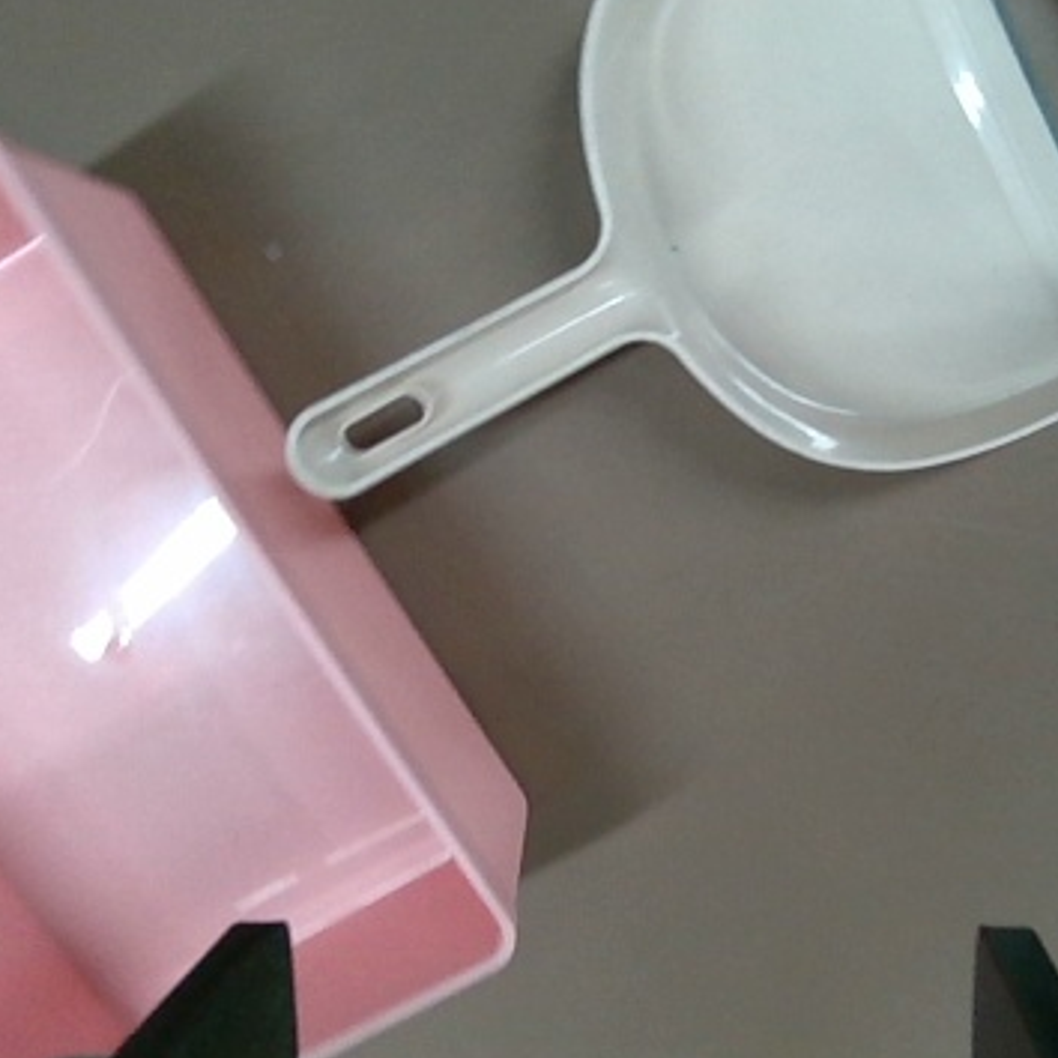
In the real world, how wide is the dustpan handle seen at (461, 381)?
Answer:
3.4 centimetres
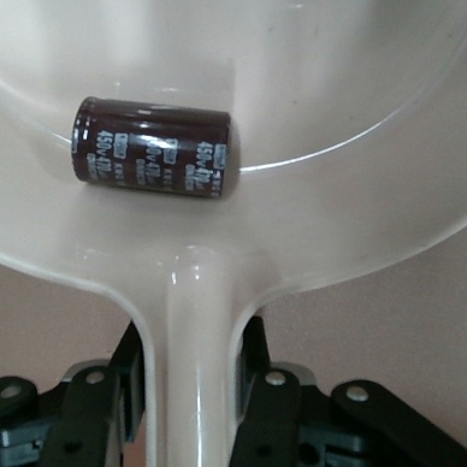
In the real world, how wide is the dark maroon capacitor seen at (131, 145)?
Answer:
3.1 centimetres
